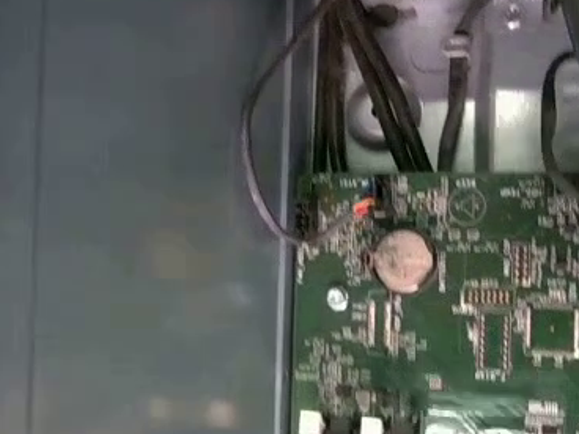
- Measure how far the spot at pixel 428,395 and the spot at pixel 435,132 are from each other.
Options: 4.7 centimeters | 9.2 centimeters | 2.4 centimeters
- 9.2 centimeters
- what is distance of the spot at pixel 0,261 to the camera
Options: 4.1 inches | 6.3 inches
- 4.1 inches
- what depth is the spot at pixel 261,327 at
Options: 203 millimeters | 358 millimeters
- 203 millimeters
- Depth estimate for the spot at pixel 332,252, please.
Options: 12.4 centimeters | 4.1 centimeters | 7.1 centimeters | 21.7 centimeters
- 21.7 centimeters
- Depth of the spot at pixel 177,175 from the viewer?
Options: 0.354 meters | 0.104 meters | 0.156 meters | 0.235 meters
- 0.156 meters
